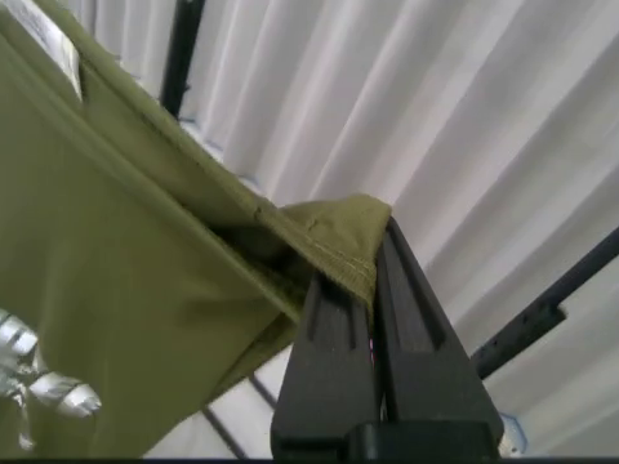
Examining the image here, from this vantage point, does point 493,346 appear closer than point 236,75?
Yes

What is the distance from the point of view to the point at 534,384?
119.9 centimetres

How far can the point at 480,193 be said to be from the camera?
1.087 m

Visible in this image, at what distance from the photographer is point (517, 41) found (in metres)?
0.947

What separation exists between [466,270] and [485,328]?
0.632ft

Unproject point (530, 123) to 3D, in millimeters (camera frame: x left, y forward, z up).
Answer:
(-531, 977, 262)

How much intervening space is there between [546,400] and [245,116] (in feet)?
4.400

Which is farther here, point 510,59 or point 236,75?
point 236,75

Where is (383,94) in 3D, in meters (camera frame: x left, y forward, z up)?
(-0.211, 1.182, 0.392)

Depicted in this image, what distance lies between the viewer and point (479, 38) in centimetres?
100.1

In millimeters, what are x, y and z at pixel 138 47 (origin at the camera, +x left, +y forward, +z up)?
(720, 1762, 780)

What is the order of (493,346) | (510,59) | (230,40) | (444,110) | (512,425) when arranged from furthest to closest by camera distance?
(230,40)
(512,425)
(444,110)
(510,59)
(493,346)

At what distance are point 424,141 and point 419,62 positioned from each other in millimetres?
210

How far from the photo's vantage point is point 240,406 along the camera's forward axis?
1.016 m

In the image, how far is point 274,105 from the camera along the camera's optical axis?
147.0cm

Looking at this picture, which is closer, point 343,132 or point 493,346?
point 493,346

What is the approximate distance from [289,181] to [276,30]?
0.497 metres

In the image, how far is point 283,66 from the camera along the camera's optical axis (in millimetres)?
1386

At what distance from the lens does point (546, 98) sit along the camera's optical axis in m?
0.942

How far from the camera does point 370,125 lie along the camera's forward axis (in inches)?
48.85

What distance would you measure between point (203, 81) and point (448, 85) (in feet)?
3.298

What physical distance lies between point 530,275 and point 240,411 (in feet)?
2.702

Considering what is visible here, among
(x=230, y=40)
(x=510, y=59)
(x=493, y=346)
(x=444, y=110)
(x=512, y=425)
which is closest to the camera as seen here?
(x=493, y=346)
